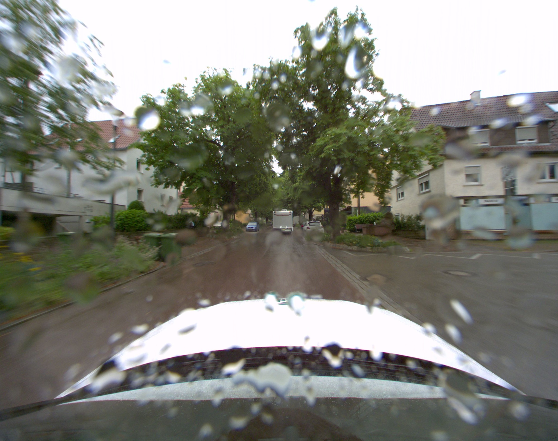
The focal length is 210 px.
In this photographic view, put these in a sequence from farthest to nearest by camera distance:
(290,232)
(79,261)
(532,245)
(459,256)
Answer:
(290,232)
(532,245)
(459,256)
(79,261)

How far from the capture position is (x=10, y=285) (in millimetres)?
3550

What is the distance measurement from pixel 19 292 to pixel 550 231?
73.2 ft

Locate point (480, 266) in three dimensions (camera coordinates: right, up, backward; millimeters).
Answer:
(5922, -1408, -6244)

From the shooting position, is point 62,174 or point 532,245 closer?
point 532,245

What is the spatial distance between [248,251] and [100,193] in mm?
15847

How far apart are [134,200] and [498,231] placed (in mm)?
26682

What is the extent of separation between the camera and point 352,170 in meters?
11.4

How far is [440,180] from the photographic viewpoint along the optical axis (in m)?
14.3

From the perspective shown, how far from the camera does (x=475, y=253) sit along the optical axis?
8.49 meters

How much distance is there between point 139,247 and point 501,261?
12390 millimetres

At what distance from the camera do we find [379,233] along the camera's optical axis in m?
17.1

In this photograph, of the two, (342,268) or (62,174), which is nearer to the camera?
(342,268)

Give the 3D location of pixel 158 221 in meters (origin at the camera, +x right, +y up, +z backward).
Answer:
(-9.61, -0.13, -16.17)

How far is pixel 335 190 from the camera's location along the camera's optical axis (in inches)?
509

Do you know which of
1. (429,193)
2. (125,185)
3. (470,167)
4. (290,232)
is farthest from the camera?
(290,232)

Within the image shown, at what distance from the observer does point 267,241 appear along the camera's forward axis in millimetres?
15756

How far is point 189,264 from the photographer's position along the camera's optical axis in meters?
7.61

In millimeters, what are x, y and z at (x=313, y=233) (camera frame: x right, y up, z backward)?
(2773, -1307, -19088)

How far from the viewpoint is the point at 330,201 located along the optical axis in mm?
13129

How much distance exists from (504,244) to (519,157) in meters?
7.01

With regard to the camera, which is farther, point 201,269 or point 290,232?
point 290,232

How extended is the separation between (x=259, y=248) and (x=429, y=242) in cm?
974
